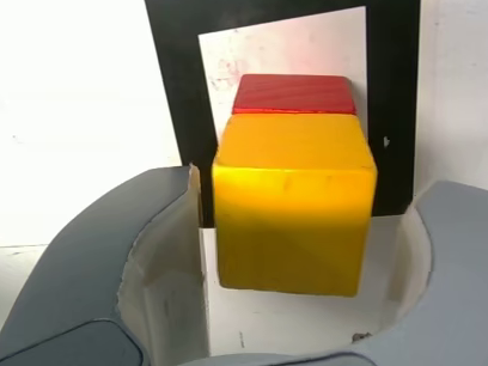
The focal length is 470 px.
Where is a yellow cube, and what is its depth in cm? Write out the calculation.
Position in the image: (293, 175)
Edge pixels: (214, 198), (371, 206)
Span in pixels = sqrt((371 - 214)^2 + (206 - 198)^2) = 157 px
Real span: about 3.9 cm
Distance = focal length * real span / span in pixels = 470 * 3.9 / 157 = 11.7 cm
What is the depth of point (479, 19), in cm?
16.0
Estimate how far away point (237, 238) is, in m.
0.123
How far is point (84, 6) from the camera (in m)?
0.182
